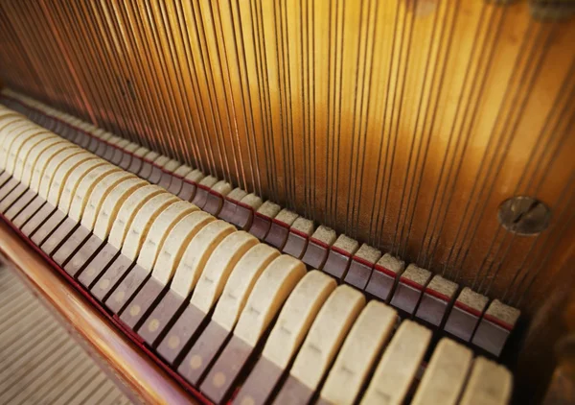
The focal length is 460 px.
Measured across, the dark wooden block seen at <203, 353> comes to 10 mm.
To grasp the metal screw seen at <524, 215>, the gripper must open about 18 mm.
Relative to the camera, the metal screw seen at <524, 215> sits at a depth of 156 mm.
